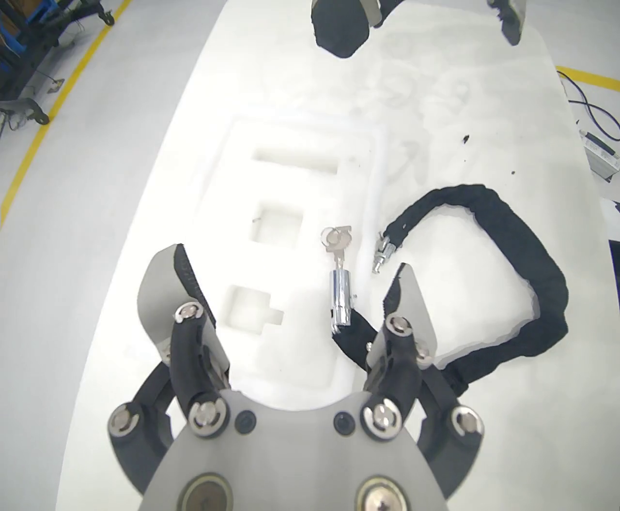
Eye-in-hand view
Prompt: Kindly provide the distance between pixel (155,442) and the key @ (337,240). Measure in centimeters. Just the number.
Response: 19.9

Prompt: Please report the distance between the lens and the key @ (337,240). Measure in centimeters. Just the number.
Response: 23.1

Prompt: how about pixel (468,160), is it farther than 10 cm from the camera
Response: Yes.

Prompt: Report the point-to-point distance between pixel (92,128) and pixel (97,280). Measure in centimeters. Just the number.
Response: 92.0

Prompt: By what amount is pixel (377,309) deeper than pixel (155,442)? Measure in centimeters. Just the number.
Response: 17.6

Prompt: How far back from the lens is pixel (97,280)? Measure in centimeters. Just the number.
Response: 95.7

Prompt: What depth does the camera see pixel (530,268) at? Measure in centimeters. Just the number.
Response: 23.2

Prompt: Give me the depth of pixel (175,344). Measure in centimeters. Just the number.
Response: 7.9

